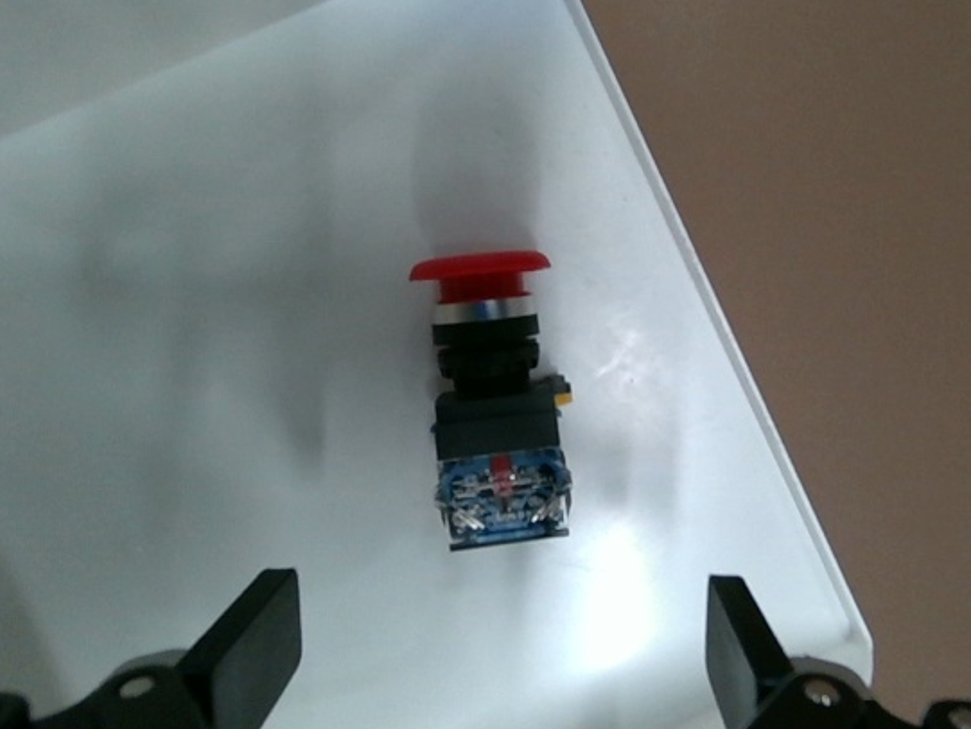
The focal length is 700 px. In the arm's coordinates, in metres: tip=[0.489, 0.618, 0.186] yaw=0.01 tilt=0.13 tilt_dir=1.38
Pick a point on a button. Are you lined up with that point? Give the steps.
Button: pixel (496, 426)
Where the gripper would land: (513, 549)
Gap right in the picture ≈ -0.005 m
Gap up in the picture ≈ 0.035 m
Picture right, in the arm's axes = (cos(yaw), sin(yaw)) = (cos(0.01), sin(0.01)) = (1.000, 0.010)
Picture up, in the arm's axes = (-sin(yaw), cos(yaw)) = (-0.010, 1.000)
Move = gap right · picture right + gap up · picture up = -0.005 · (1.000, 0.010) + 0.035 · (-0.010, 1.000) = (-0.005, 0.035) m
New position = tip + move = (0.489, 0.618) + (-0.005, 0.035) = (0.484, 0.653) m
Length of the move = √((-0.005)² + 0.035²) = 0.035 m
Lined up (within 0.02 m)? 0.035 ≥ 0.02, so no
